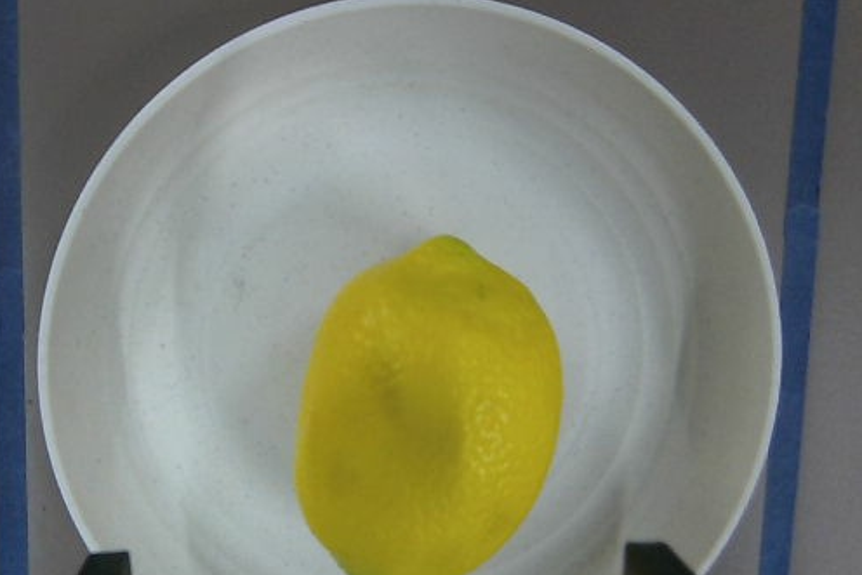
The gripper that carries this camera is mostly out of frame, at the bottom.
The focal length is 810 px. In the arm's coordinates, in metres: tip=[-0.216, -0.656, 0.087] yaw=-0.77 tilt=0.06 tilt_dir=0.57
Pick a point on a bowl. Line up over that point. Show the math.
Bowl: pixel (362, 127)
Spot straight below the gripper: (364, 523)
Gap right in the picture ~ 0.005 m
Gap up in the picture ~ 0.095 m
Picture right, in the arm's axes = (cos(yaw), sin(yaw)) = (cos(-0.77), sin(-0.77)) = (0.718, -0.696)
Picture up, in the arm's axes = (-sin(yaw), cos(yaw)) = (0.696, 0.718)
Move = gap right * picture right + gap up * picture up = 0.005 * (0.718, -0.696) + 0.095 * (0.696, 0.718) = (0.070, 0.065) m
Target = tip + move = (-0.216, -0.656) + (0.070, 0.065) = (-0.146, -0.591) m
Distance to move = sqrt(0.070**2 + 0.065**2) = 0.096 m
Lined up to begin with (within 0.02 m)? 0.096 >= 0.02, so no
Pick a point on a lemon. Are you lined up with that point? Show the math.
Lemon: pixel (435, 391)
Spot straight below the gripper: (364, 523)
Gap right in the picture ~ 0.016 m
Gap up in the picture ~ 0.031 m
Picture right, in the arm's axes = (cos(yaw), sin(yaw)) = (cos(-0.77), sin(-0.77)) = (0.718, -0.696)
Picture up, in the arm's axes = (-sin(yaw), cos(yaw)) = (0.696, 0.718)
Move = gap right * picture right + gap up * picture up = 0.016 * (0.718, -0.696) + 0.031 * (0.696, 0.718) = (0.033, 0.011) m
Target = tip + move = (-0.216, -0.656) + (0.033, 0.011) = (-0.183, -0.645) m
Distance to move = sqrt(0.033**2 + 0.011**2) = 0.035 m
Lined up (within 0.02 m)? 0.035 >= 0.02, so no
